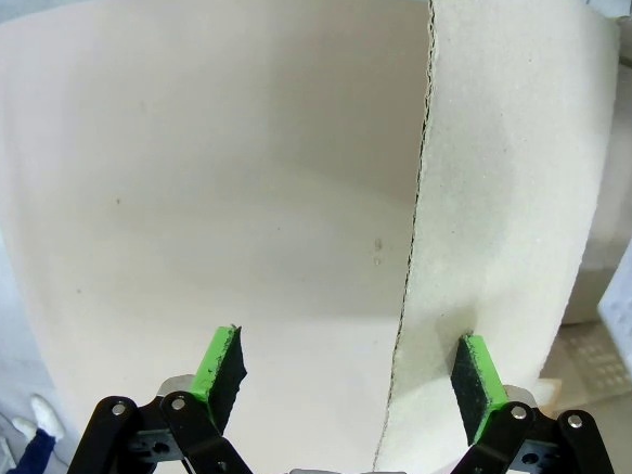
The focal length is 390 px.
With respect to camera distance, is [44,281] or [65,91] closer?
[65,91]

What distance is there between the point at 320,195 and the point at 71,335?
27.1cm

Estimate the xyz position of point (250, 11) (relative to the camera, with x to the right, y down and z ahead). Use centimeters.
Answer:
(-4.0, -14.0, 21.4)

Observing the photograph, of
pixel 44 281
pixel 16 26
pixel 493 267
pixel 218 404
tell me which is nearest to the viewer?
pixel 218 404

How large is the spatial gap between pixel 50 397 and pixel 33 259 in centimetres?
175.5

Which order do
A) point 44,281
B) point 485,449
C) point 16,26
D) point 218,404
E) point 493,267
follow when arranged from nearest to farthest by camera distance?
point 485,449
point 218,404
point 493,267
point 16,26
point 44,281

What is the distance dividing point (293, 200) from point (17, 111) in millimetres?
229

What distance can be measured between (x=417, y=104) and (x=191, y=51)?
150mm

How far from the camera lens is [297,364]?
1.086 feet

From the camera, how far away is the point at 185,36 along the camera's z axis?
21.9 centimetres

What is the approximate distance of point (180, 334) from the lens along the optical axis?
315 mm

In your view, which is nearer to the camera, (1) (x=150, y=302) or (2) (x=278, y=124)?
(2) (x=278, y=124)

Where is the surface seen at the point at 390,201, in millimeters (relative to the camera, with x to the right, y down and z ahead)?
(52, -25, 269)

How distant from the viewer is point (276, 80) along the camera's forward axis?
0.766 ft

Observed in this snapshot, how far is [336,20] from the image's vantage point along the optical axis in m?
0.218

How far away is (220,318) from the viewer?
0.307m

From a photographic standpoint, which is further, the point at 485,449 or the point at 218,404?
the point at 218,404

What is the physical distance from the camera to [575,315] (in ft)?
1.026

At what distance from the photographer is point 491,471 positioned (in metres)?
0.068

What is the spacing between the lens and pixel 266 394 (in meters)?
0.346

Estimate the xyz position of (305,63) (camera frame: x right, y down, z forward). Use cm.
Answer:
(-0.7, -10.8, 22.9)

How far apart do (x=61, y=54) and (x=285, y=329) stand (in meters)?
0.275

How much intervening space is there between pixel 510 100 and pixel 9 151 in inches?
13.20
